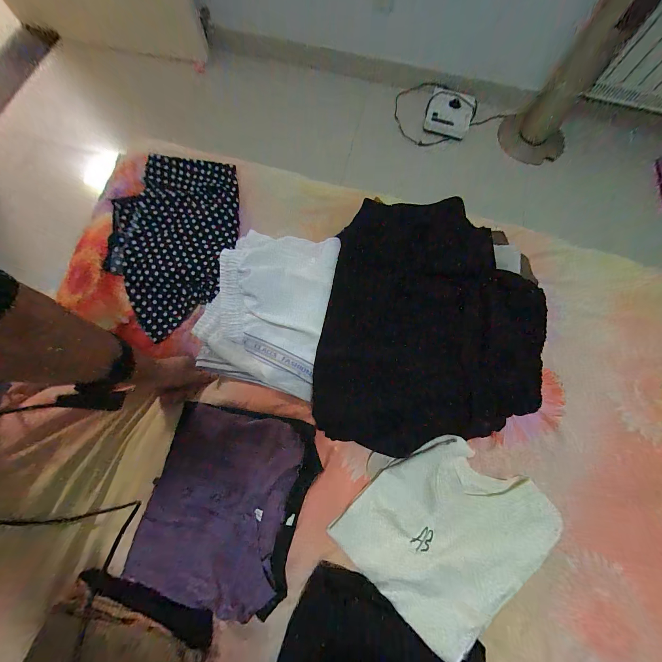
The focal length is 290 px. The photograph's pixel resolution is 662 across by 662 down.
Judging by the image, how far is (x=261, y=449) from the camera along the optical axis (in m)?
0.44

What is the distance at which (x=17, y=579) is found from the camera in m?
0.41

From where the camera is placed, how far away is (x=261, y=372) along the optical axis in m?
0.48

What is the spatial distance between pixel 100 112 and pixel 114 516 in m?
1.52

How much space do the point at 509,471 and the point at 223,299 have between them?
53.4 centimetres

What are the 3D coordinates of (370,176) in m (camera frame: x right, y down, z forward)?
(0.105, -0.412, 0.762)

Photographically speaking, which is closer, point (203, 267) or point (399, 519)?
point (399, 519)

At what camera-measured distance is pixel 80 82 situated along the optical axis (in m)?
1.07

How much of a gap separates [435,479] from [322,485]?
173 mm

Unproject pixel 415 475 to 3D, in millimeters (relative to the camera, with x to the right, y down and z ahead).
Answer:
(125, 215, 425)

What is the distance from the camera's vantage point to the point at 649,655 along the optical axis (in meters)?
0.38

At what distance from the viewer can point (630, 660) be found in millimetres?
375

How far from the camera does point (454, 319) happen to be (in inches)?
16.36

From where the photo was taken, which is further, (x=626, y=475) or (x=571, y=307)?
(x=571, y=307)

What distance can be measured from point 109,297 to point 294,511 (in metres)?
0.48

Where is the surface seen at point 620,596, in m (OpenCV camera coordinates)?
(0.404, 0.370, 0.398)

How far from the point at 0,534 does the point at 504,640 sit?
73.3cm

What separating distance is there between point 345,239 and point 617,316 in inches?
19.18

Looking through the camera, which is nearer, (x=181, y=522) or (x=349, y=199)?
(x=181, y=522)

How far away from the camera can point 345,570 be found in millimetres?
425

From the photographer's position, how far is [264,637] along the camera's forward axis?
0.39m
